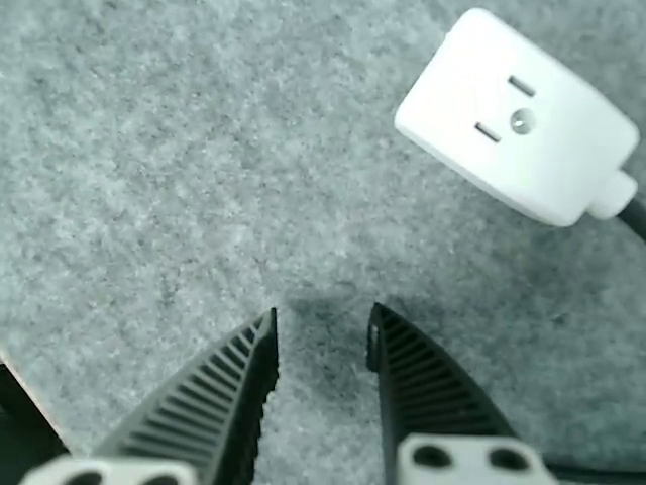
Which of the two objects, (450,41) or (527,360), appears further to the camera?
(527,360)

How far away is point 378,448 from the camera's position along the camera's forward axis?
133mm

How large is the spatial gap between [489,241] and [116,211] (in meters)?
0.101

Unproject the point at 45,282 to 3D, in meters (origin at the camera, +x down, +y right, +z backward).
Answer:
(0.011, -0.077, -0.129)

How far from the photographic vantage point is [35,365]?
0.133 meters

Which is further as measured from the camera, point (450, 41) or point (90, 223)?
point (90, 223)

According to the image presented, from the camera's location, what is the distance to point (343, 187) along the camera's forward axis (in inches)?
4.73

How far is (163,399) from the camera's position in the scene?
8.9 centimetres

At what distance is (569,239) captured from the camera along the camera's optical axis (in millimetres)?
120

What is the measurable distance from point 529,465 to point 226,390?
56 mm

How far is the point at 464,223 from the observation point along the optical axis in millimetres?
121

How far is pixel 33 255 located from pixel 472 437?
0.121 meters

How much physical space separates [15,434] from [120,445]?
0.089 meters

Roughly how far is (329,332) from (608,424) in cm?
8.3

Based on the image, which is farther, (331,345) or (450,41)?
(331,345)

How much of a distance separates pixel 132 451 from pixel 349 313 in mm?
65

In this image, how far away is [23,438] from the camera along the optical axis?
13.9 centimetres

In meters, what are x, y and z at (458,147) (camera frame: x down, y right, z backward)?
(-0.021, 0.030, -0.099)

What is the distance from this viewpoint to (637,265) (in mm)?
121

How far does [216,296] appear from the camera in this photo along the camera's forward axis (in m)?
0.127

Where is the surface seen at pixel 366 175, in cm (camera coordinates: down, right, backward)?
(-1.8, 1.2, -11.9)
